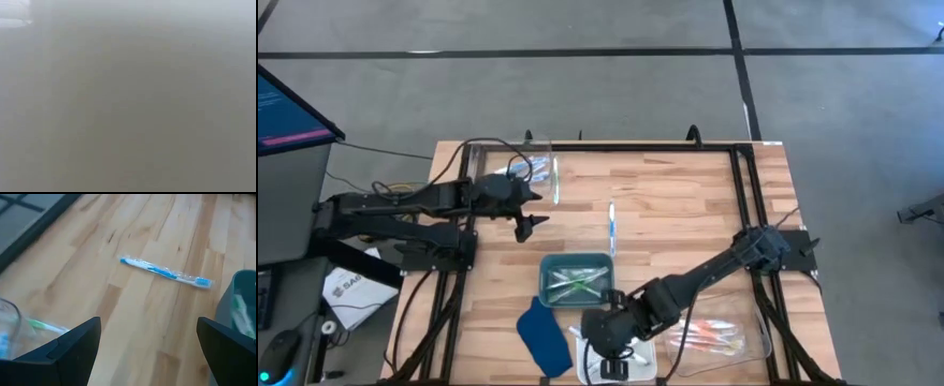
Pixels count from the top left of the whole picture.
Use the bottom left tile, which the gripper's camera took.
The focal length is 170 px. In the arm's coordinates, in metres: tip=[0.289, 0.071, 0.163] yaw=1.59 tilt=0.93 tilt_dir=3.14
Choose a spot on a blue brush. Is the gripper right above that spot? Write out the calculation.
Blue brush: pixel (167, 273)
Where the gripper would land: (139, 369)
Gap right in the picture ≈ 0.057 m
Gap up in the picture ≈ 0.179 m
Picture right, in the arm's axes = (cos(yaw), sin(yaw)) = (cos(1.59), sin(1.59)) = (-0.019, 1.000)
Picture up, in the arm's axes = (-sin(yaw), cos(yaw)) = (-1.000, -0.019)
Move = gap right × picture right + gap up × picture up = 0.057 × (-0.019, 1.000) + 0.179 × (-1.000, -0.019) = (-0.180, 0.054) m
New position = tip + move = (0.289, 0.071) + (-0.180, 0.054) = (0.109, 0.125) m
Length of the move = √((-0.180)² + 0.054²) = 0.188 m
Lined up (within 0.02 m)? 0.188 ≥ 0.02, so no
